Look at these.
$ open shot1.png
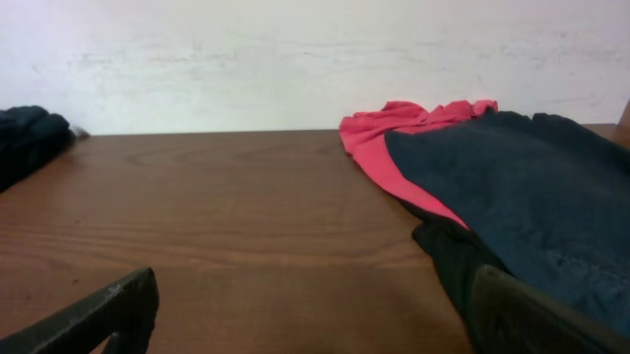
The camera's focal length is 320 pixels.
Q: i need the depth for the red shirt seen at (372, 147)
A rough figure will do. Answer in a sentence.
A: The depth is 50 centimetres.
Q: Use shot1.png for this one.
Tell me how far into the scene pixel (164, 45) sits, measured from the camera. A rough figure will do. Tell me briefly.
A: About 55 centimetres.
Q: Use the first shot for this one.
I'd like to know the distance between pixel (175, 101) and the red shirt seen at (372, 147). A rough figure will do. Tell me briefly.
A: Around 38 centimetres, point to point.
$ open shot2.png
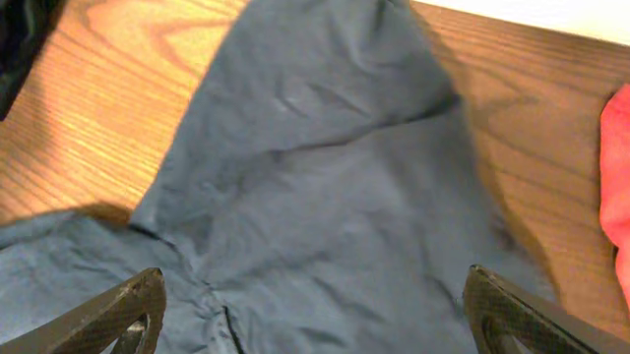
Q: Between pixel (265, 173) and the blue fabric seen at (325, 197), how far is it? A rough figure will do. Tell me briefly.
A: About 6 centimetres, straight-line.
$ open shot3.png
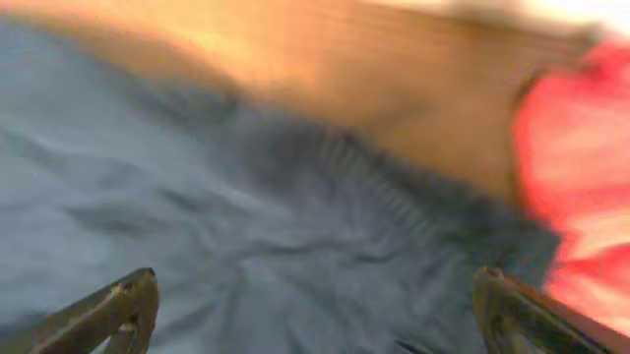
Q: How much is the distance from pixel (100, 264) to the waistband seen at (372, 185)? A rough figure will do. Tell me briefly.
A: Somewhere around 16 centimetres.
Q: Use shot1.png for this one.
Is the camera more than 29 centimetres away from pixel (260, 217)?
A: Yes
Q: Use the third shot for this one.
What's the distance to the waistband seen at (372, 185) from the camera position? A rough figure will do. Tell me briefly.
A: 17 centimetres, roughly.
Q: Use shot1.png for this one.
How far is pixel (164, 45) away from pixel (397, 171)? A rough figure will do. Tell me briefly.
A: Estimated: 45 centimetres.
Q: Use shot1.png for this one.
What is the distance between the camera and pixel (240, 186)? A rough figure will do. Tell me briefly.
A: 46 centimetres from the camera.
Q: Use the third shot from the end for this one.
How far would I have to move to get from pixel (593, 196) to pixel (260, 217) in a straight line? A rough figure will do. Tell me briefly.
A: Around 36 centimetres, point to point.
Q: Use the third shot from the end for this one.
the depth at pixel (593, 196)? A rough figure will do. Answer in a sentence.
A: I'd estimate 33 centimetres.
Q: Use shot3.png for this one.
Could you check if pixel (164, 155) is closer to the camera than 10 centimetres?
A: No
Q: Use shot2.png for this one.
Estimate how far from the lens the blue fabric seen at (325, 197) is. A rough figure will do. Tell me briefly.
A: Depth: 28 centimetres.
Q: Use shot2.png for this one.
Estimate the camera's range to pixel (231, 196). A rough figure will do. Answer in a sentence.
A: It's about 29 centimetres away.
